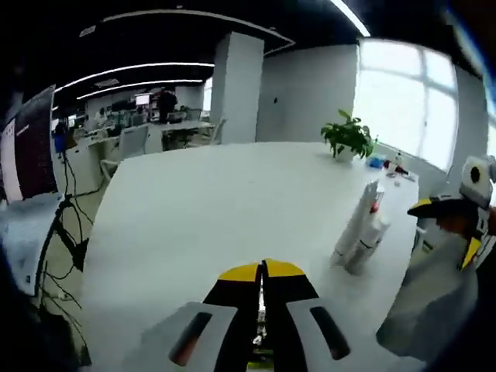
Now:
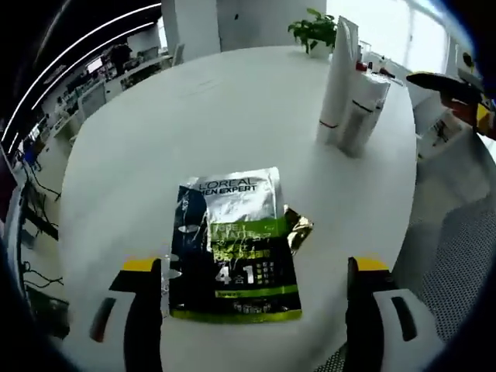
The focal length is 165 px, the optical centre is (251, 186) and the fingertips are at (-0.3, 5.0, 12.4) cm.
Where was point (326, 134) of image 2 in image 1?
[337, 258]
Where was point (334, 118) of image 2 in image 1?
[345, 249]
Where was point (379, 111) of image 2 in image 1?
[378, 244]
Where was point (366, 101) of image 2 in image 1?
[368, 241]
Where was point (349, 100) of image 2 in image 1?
[358, 239]
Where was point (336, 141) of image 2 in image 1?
[344, 263]
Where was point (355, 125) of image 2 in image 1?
[358, 256]
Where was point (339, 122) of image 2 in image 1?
[348, 251]
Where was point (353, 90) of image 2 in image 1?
[362, 231]
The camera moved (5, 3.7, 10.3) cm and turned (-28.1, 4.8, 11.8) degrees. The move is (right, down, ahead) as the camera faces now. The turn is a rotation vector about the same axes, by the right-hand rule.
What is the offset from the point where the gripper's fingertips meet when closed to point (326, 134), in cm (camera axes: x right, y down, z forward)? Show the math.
In image 1: (337, 258)
Lens distortion: too large to triangulate
Estimated depth ~ 21.1 cm
Right of the camera ~ 10.8 cm
Down from the camera ~ -7.4 cm
From the fingertips = (right, down, depth) - fingertips = (10.8, -7.4, 21.1) - (-0.3, 5.0, 12.4) = (11.1, -12.4, 8.7) cm
Between the fingers? no
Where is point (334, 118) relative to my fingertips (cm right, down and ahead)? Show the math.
In image 1: (345, 249)
Lens distortion: too large to triangulate
Estimated depth ~ 18.7 cm
Right of the camera ~ 11.1 cm
Down from the camera ~ -9.1 cm
From the fingertips = (right, down, depth) - fingertips = (11.1, -9.1, 18.7) - (-0.3, 5.0, 12.4) = (11.4, -14.1, 6.3) cm
Between the fingers? no
